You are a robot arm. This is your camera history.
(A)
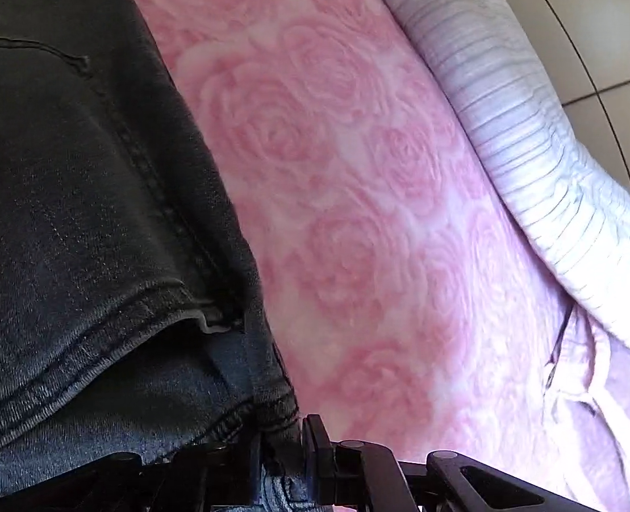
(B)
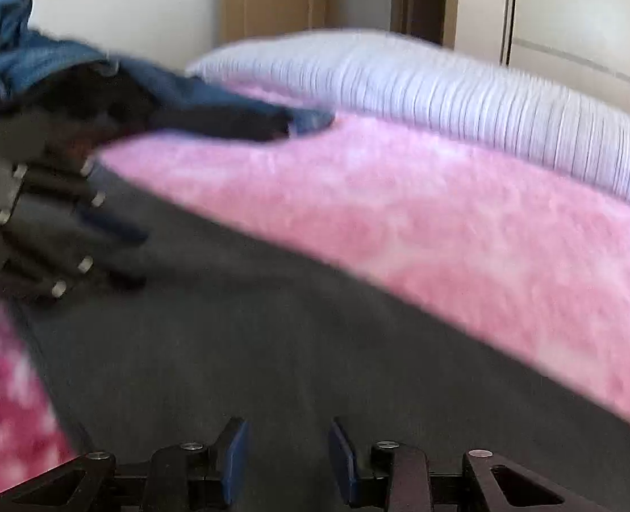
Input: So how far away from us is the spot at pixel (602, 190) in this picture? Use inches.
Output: Approximately 20.9 inches
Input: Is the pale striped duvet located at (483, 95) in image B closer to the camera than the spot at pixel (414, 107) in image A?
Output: No
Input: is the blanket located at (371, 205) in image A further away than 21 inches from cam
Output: No
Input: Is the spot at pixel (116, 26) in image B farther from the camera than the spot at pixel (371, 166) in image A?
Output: Yes
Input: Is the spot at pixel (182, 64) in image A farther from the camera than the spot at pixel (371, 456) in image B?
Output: Yes
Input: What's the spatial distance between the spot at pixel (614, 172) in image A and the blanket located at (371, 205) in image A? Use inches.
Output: Approximately 65.4 inches
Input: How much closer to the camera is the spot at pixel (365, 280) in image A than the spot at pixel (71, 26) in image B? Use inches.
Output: 41.7 inches
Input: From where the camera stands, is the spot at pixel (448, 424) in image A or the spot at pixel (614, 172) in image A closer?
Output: The spot at pixel (448, 424) in image A
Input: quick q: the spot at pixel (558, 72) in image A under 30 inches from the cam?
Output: No
